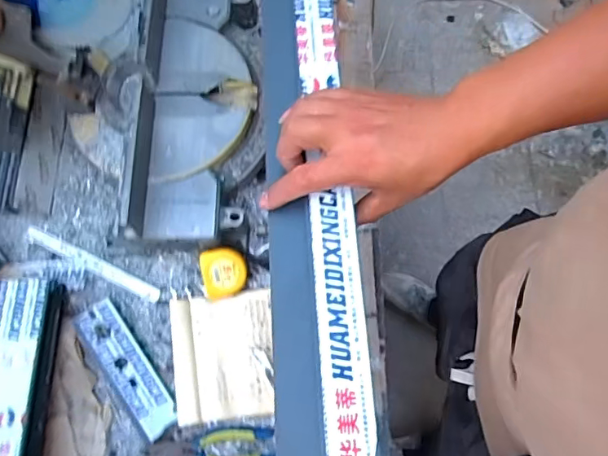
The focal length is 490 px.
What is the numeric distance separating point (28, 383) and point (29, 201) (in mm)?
273

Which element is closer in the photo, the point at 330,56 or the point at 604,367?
the point at 604,367

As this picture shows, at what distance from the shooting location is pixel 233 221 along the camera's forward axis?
0.72 m

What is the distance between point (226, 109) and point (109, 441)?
52.2cm

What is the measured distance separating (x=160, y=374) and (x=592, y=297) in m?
0.60

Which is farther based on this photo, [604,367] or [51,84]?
[51,84]

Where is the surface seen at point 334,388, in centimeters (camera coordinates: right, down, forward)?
(2.3, 12.1, 37.3)

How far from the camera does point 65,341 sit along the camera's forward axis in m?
0.74

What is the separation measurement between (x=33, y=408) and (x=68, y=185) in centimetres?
34.4

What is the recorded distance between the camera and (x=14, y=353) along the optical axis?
661mm

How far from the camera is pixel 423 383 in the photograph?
1.37m

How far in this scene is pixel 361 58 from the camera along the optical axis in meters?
0.87

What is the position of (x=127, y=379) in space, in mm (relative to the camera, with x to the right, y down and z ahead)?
(-253, 217, 710)

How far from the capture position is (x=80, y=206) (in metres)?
0.79

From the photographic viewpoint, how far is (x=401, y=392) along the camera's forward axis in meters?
1.37

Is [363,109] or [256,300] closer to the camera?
[363,109]

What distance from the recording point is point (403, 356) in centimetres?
139.9

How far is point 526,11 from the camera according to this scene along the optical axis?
1739 millimetres

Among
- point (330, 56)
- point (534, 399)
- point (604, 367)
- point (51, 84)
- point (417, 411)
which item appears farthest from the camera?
point (417, 411)

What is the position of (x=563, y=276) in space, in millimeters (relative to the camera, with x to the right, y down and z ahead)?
(178, 33, 339)

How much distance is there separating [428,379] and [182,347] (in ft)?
2.85

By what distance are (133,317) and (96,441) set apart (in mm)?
181

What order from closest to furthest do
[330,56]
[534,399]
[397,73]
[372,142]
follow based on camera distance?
[534,399]
[372,142]
[330,56]
[397,73]
